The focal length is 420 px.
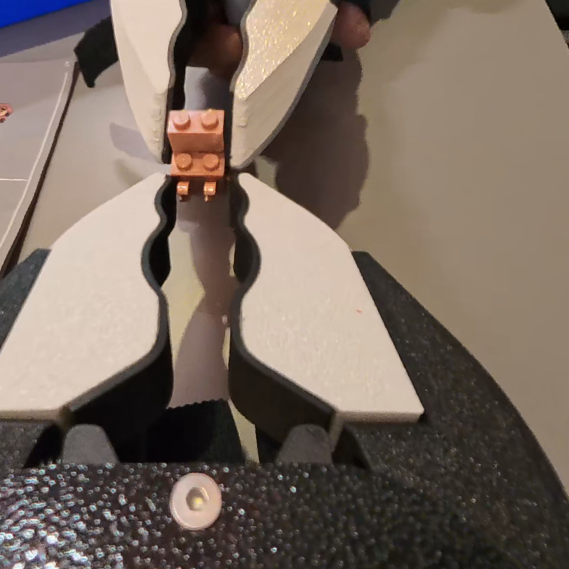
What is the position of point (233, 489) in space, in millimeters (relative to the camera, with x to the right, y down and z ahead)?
(-7, 24, 55)

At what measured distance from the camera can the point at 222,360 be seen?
189 mm

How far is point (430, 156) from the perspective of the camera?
227 millimetres

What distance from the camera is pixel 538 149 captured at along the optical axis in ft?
0.755

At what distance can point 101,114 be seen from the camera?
8.94 inches

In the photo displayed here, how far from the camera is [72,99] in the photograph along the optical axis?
9.06 inches

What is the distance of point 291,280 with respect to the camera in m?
0.089

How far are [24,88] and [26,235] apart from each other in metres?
0.109

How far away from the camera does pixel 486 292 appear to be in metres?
0.205

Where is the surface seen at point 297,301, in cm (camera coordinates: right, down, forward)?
(0.1, 0.3, 8.5)

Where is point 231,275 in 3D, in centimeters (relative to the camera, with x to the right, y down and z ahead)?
(-2.7, -0.6, 20.1)

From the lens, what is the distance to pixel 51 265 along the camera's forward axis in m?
0.082

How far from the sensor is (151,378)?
71mm
